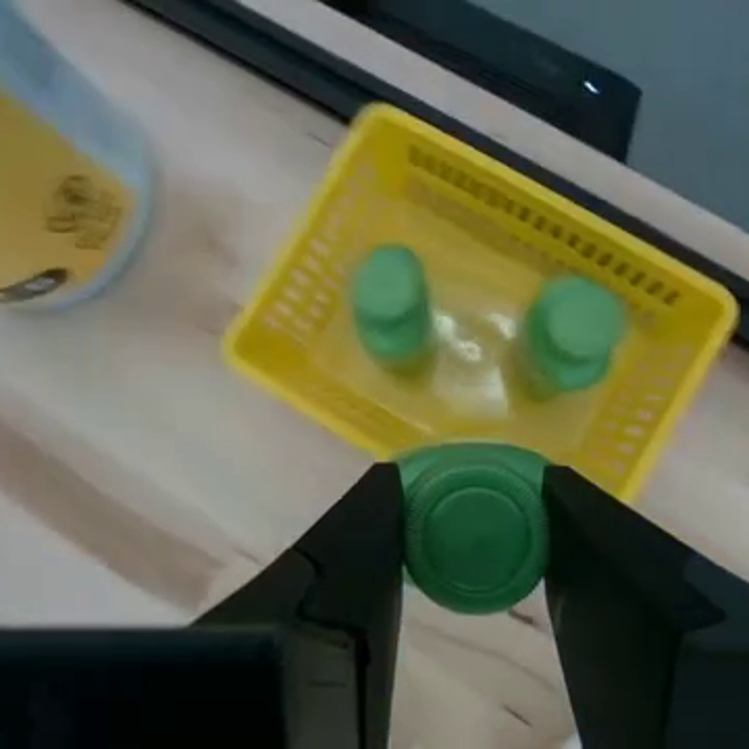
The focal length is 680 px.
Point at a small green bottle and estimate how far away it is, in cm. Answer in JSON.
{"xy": [475, 539], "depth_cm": 9.3}
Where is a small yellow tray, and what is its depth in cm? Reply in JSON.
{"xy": [300, 319], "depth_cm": 27.7}
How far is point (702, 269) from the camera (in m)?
0.277
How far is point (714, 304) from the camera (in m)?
0.236
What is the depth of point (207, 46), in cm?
31.8
